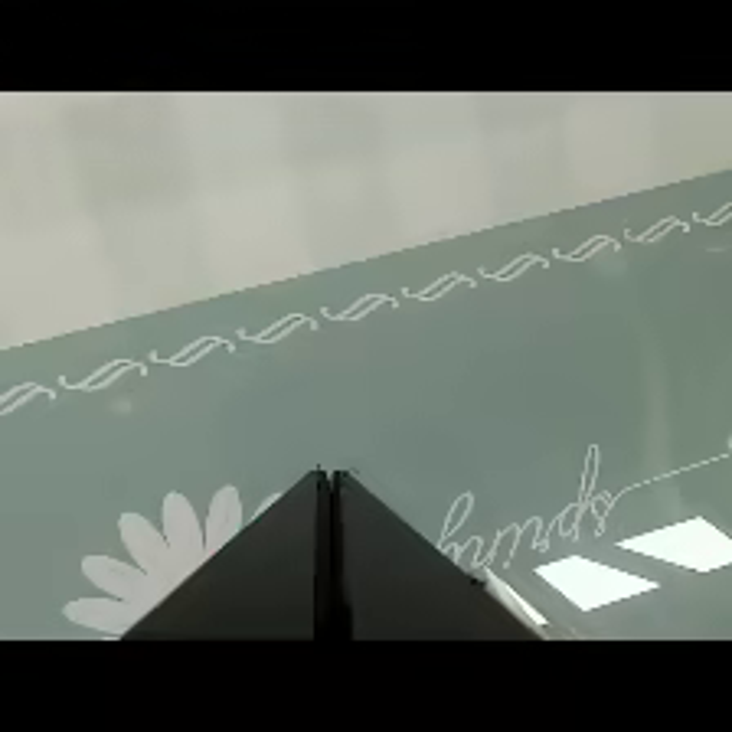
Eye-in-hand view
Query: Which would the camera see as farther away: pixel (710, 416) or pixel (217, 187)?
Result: Pixel (710, 416).
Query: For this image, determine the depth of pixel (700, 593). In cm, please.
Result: 39.3 cm.
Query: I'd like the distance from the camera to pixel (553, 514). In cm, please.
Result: 36.3 cm.
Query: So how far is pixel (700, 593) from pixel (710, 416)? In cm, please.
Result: 9.1 cm.
